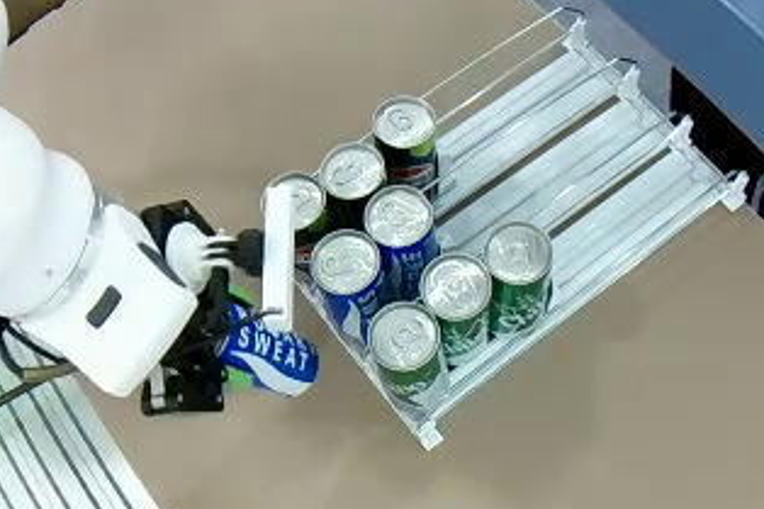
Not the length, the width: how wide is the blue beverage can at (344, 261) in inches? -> My estimate is 1.8 inches.
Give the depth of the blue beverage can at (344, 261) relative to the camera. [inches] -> Roughly 24.9 inches.
